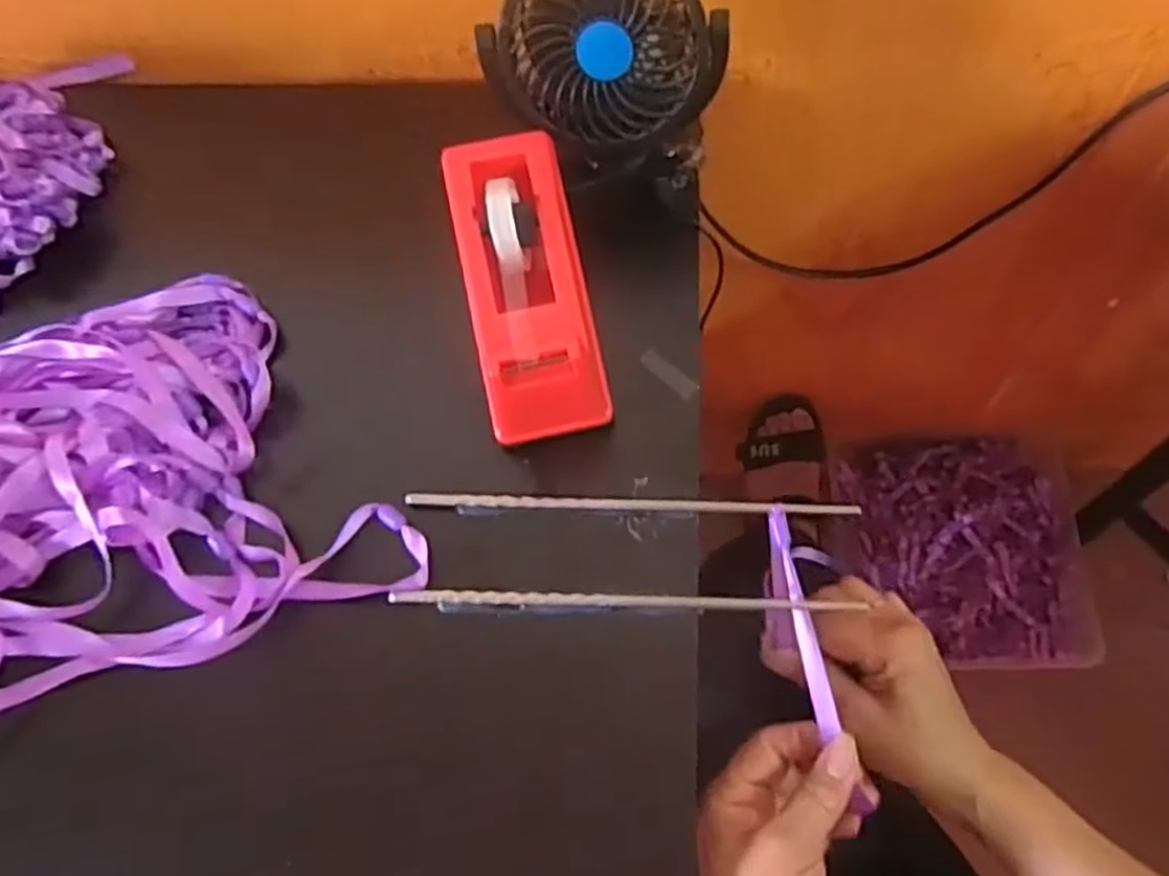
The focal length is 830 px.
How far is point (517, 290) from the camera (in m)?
0.388
